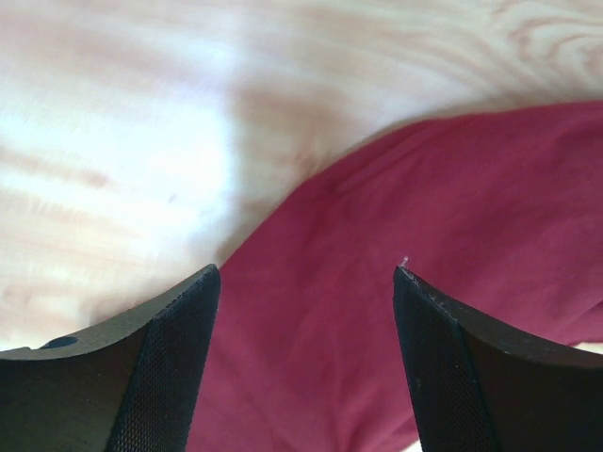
- How far off is the spot at [430, 344] from whoever took this picture in millimeters?
- Approximately 104 millimetres.
- Out of the spot at [90, 74] and the spot at [350, 409], which is closer in?
- The spot at [90, 74] is closer to the camera.
- I'd like to know the distance between the spot at [522, 164] and the spot at [247, 50]. (in millimeters)
- I get 140 millimetres.
- which one is more distant the spot at [312, 280] or the spot at [247, 50]
- The spot at [312, 280] sits farther back.
- Looking at this photo, what's the depth of the spot at [137, 82] in millimeters?
- Roughly 164 millimetres from the viewpoint.
- If you stretched a string from the spot at [312, 280] straight to the spot at [90, 74], how long would it be in millimeters?
- Straight line: 145 millimetres.
- Find the depth of the spot at [522, 164]. (in millimeters)
- 177 millimetres, roughly.
